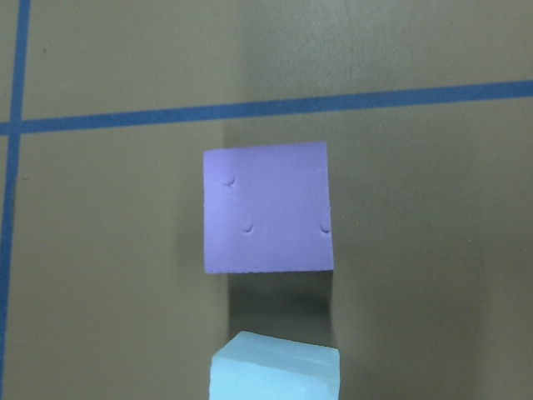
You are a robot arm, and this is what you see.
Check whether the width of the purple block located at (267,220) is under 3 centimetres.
no
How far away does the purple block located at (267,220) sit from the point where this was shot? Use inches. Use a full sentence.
The purple block located at (267,220) lies at roughly 8.1 inches from the camera.
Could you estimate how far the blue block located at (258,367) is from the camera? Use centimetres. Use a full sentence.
In camera coordinates, the blue block located at (258,367) has a depth of 19.5 centimetres.
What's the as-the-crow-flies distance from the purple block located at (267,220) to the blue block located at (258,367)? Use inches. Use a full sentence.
The segment joining the purple block located at (267,220) and the blue block located at (258,367) has a length of 2.9 inches.
